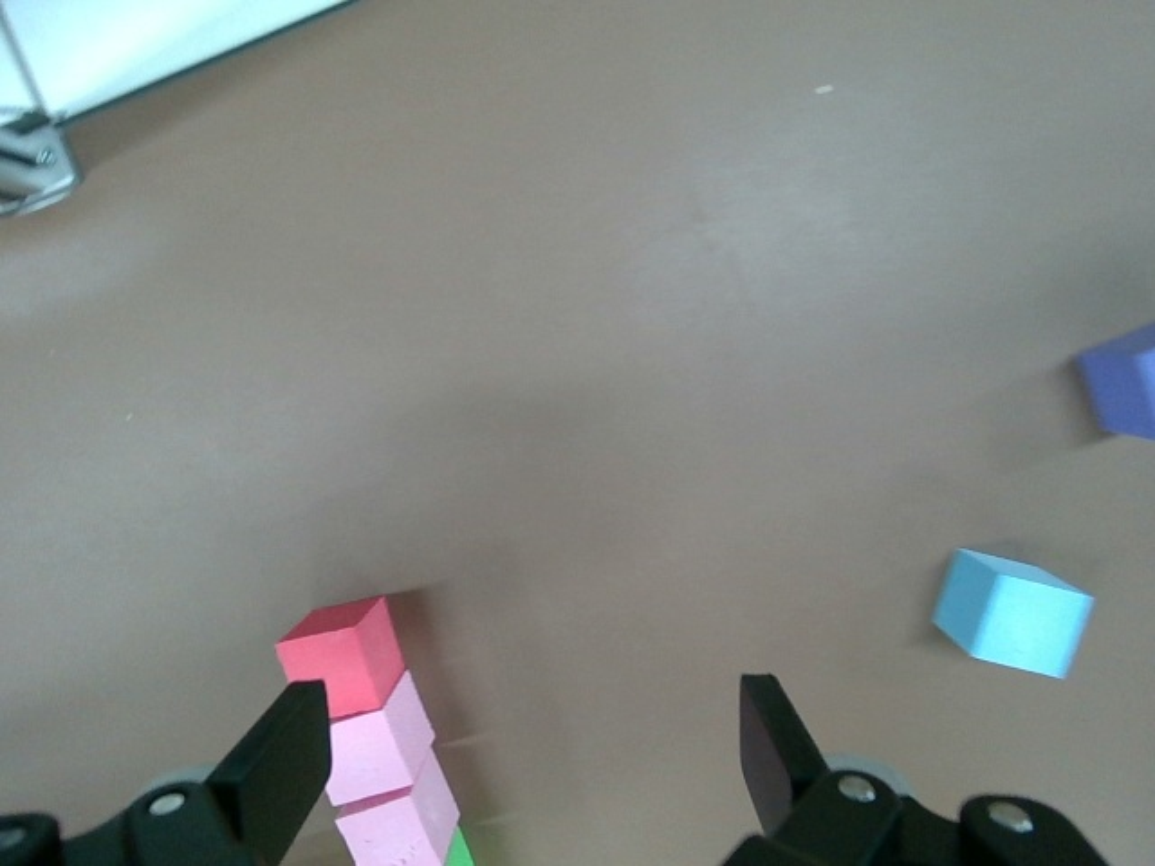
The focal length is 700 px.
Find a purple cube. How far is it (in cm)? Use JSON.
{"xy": [1123, 381], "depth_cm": 44.5}
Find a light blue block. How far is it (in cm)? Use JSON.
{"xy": [1011, 614], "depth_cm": 45.2}
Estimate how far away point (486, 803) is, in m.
0.554
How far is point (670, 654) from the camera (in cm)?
52.8
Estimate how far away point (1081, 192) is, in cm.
46.7
